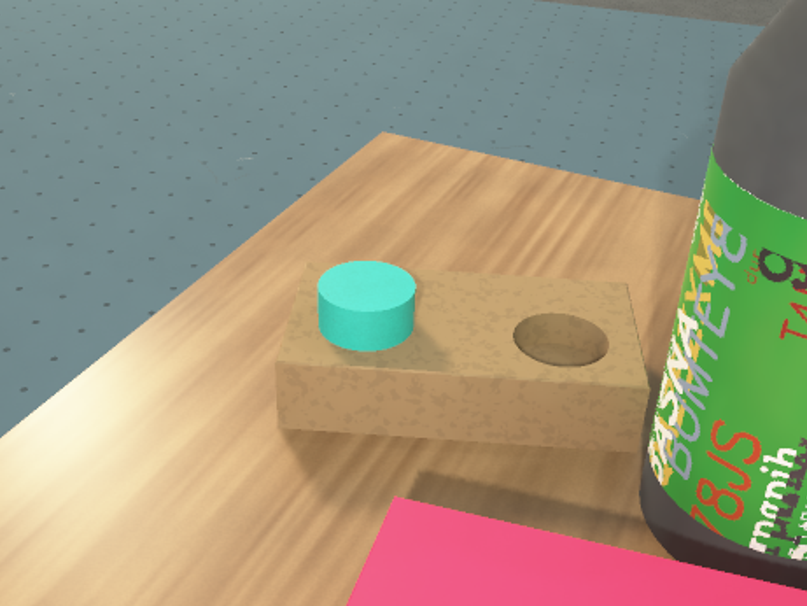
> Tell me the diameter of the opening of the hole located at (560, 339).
2.6 centimeters
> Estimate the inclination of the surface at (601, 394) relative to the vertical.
1°
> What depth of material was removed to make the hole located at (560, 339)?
1.0 centimeters
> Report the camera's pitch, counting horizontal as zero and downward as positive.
32°
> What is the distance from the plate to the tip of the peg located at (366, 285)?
1.2 centimeters
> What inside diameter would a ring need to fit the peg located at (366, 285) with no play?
2.6 centimeters
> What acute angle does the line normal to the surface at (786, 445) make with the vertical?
90°
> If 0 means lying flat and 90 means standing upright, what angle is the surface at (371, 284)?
0°
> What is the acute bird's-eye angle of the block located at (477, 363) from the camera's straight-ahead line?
87°
